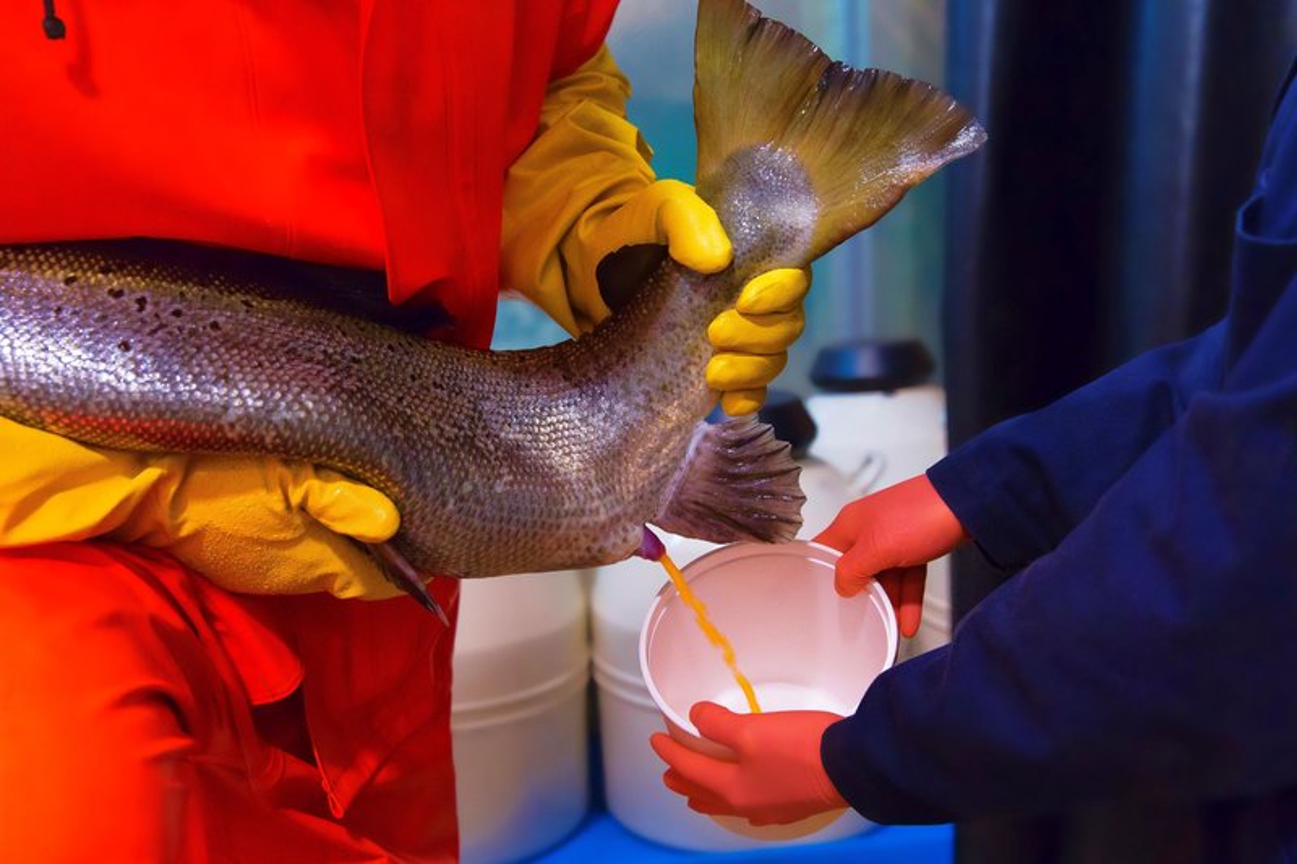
[INFO] the yellow rubber glove at (631, 209) observed depth: 1.43 m
[INFO] the white plastic bowl observed depth: 1.53 m
[INFO] the pink rubber glove at (754, 767) observed depth: 1.31 m
[INFO] the surface at (936, 522) observed depth: 1.48 m
[INFO] the surface at (307, 529) observed depth: 1.31 m
